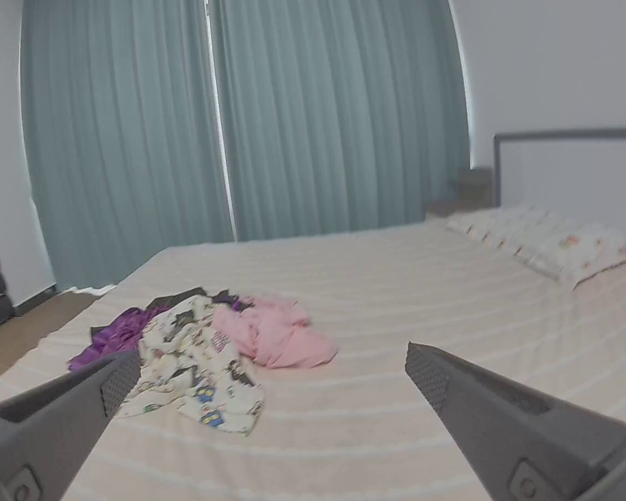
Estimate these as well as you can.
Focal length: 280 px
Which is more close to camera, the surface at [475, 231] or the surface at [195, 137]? surface at [475, 231]
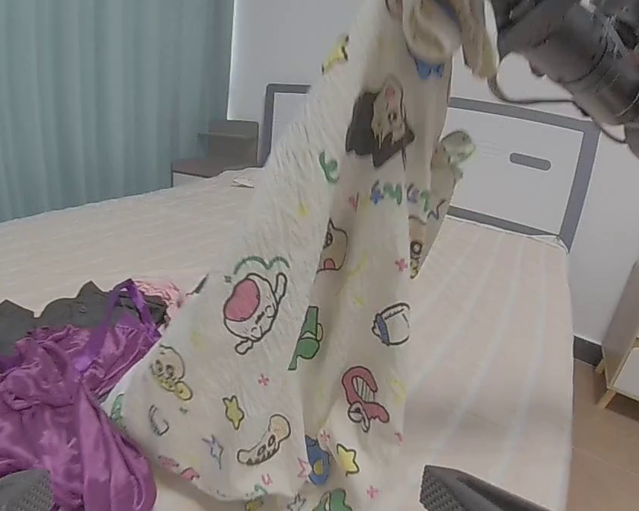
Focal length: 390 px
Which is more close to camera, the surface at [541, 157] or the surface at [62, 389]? surface at [62, 389]
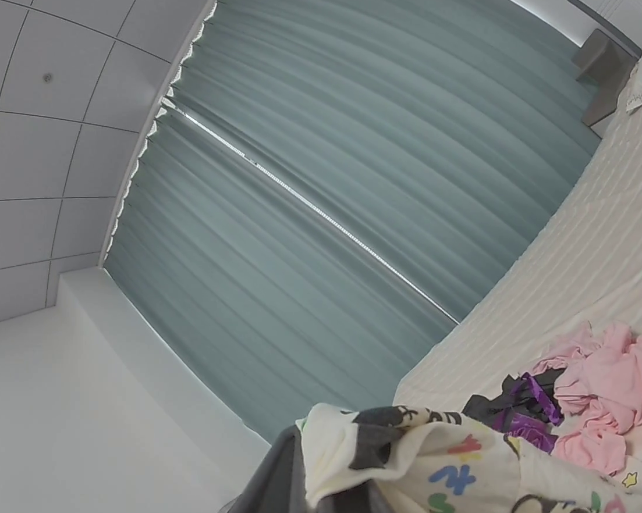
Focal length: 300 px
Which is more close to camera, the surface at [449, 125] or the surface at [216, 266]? surface at [449, 125]
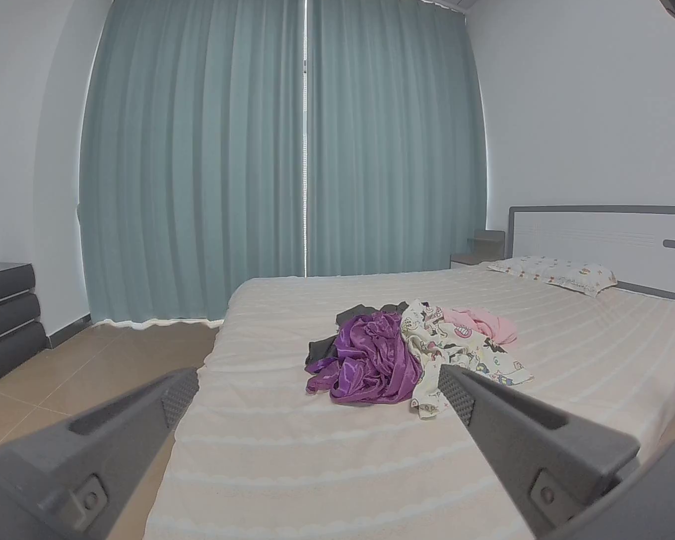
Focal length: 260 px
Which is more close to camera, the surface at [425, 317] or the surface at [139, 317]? surface at [425, 317]
